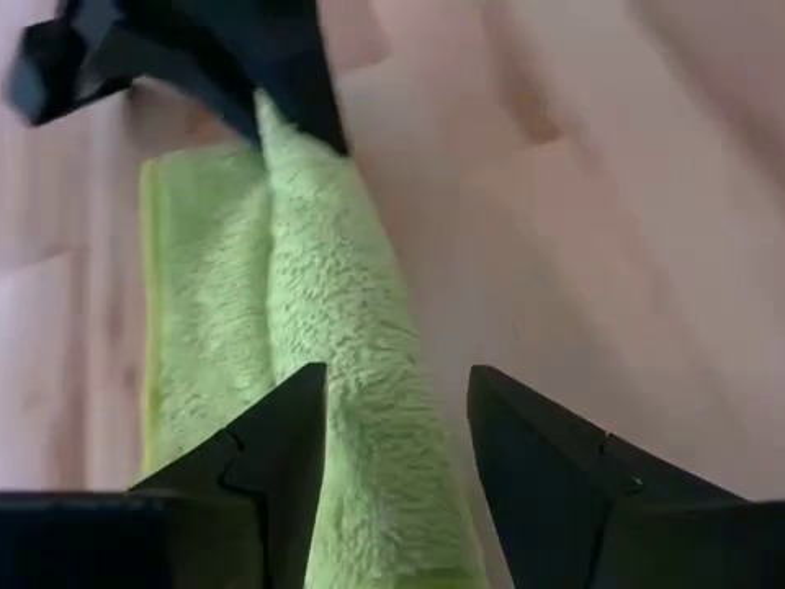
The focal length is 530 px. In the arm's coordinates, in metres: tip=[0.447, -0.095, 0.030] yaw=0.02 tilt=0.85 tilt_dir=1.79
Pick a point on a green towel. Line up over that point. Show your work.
Green towel: pixel (277, 295)
Spot straight below the gripper: (414, 405)
Gap right in the picture ≈ -0.038 m
Gap up in the picture ≈ 0.037 m
Picture right, in the arm's axes = (cos(yaw), sin(yaw)) = (cos(0.02), sin(0.02)) = (1.000, 0.020)
Picture up, in the arm's axes = (-sin(yaw), cos(yaw)) = (-0.020, 1.000)
Move = gap right * picture right + gap up * picture up = -0.038 * (1.000, 0.020) + 0.037 * (-0.020, 1.000) = (-0.039, 0.036) m
Goal = tip + move = (0.447, -0.095) + (-0.039, 0.036) = (0.408, -0.059) m
Length of the move = sqrt((-0.039)^2 + 0.036^2) = 0.053 m
Lined up before the move (within 0.02 m)? 0.053 >= 0.02, so no
